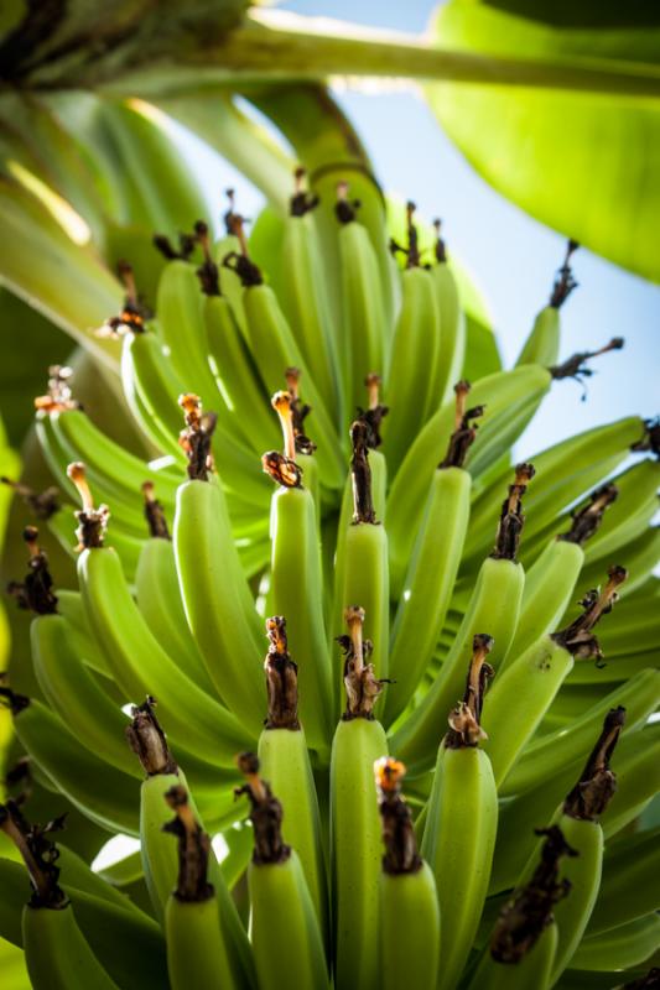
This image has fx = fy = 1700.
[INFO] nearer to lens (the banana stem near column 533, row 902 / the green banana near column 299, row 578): banana stem
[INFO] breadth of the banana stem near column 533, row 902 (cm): 1.5
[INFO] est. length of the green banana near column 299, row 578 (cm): 16.3
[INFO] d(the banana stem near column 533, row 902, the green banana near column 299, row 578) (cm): 19.8
